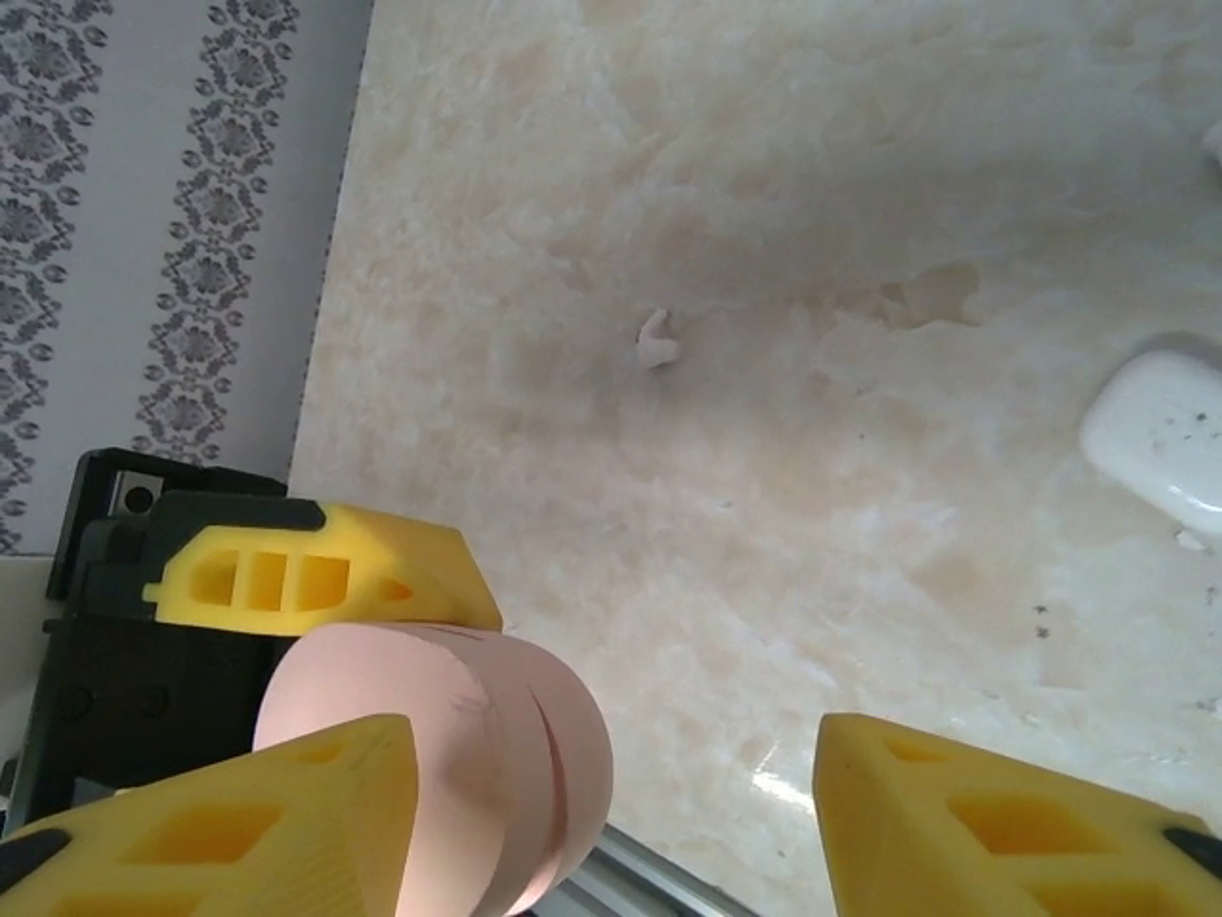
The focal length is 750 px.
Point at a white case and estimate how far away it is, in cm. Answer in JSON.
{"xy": [1163, 430], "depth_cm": 23.7}
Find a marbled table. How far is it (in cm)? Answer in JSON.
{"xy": [802, 172], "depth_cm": 35.5}
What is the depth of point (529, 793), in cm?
9.8
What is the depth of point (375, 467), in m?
0.565
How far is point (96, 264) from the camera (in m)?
0.579
